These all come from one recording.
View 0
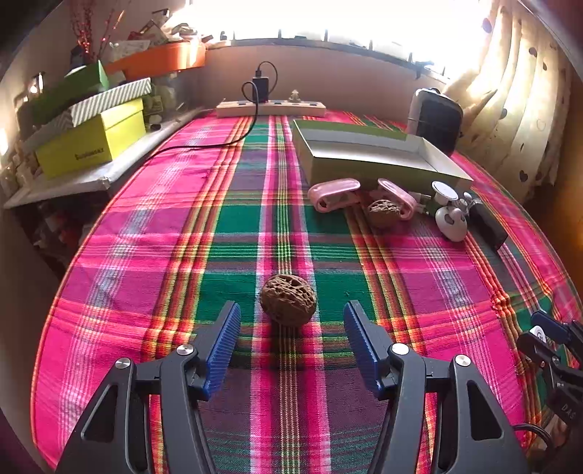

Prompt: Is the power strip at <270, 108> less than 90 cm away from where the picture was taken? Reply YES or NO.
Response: YES

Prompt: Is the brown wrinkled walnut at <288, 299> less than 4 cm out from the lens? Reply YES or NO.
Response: NO

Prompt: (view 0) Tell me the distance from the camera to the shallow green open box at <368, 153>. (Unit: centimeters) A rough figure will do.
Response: 30 cm, roughly.

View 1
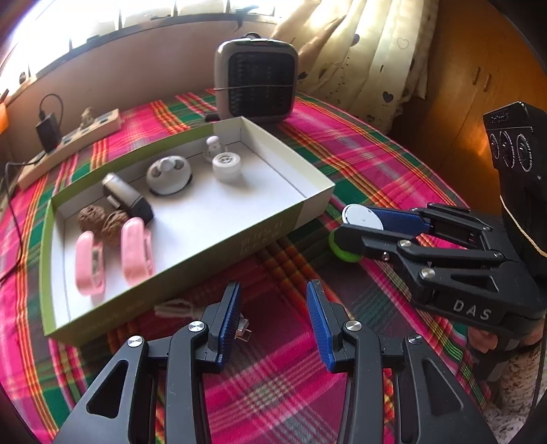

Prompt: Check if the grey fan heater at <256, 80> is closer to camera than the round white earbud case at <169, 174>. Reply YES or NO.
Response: NO

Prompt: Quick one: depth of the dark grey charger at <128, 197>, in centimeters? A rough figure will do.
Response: About 14 cm.

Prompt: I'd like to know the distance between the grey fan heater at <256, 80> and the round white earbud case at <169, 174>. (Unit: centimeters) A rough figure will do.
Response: Just about 17 cm.

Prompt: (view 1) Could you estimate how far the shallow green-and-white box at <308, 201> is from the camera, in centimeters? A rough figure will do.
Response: 15 cm or so.

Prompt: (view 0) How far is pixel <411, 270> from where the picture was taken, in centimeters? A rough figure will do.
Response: That's 16 cm.

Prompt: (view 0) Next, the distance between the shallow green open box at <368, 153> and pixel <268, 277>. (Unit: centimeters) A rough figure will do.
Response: About 26 cm, straight-line.

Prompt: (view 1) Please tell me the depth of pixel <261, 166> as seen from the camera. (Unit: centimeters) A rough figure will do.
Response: 22 cm or so.

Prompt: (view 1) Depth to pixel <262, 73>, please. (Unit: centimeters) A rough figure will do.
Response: The camera is 22 cm from pixel <262, 73>.

